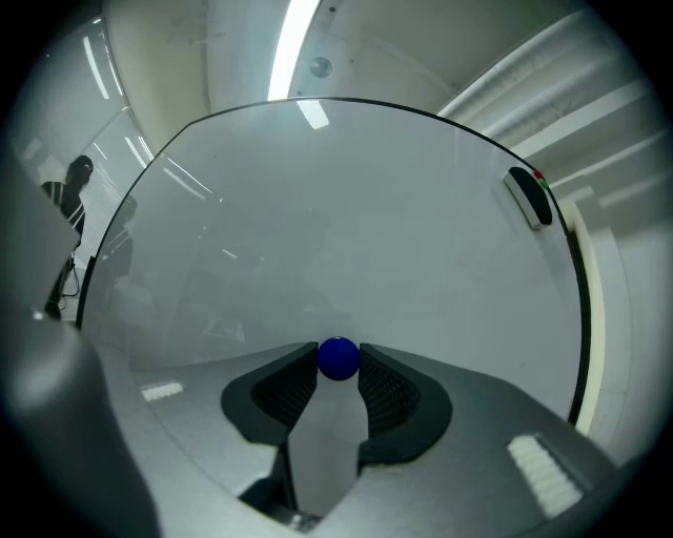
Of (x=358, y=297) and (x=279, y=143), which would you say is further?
(x=279, y=143)

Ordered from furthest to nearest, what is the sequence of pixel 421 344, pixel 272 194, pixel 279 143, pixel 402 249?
pixel 279 143 > pixel 272 194 > pixel 402 249 > pixel 421 344

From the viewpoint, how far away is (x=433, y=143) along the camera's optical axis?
21.3 cm

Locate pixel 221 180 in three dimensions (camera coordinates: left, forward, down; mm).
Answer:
(180, 192, -131)

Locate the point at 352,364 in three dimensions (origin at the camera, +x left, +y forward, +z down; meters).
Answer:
(-0.009, 0.096, 0.065)

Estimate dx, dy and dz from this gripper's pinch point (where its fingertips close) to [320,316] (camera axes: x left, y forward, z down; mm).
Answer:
(9, 24, -10)

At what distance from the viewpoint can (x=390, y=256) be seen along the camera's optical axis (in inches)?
5.77

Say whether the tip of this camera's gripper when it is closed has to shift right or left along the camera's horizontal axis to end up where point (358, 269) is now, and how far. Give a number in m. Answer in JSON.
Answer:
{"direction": "right", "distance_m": 0.024}

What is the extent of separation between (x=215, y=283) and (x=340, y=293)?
0.427 feet

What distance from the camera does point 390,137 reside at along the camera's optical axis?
215 millimetres

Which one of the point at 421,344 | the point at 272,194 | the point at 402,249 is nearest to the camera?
the point at 421,344

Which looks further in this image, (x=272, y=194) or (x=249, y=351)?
(x=272, y=194)

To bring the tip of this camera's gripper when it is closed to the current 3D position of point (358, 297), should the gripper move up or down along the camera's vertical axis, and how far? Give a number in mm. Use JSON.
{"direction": "up", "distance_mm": 26}

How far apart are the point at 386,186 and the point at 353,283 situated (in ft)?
0.410

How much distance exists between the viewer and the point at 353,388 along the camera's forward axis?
11.9 centimetres

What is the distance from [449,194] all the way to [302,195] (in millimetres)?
186

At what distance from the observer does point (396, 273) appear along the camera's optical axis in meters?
0.141

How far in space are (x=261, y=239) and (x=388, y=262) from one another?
0.131m

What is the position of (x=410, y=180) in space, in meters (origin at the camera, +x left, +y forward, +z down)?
(-0.092, 0.180, -0.111)

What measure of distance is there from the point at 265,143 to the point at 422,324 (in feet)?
1.120

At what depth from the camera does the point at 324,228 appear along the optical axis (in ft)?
0.517

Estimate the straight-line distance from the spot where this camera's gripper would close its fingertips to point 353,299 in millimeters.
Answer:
42

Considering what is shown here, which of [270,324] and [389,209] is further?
[389,209]

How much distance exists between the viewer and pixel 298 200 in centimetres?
17.1

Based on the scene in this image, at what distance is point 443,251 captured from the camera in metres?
0.147

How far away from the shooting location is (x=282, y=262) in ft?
0.482

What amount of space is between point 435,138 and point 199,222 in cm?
41.1
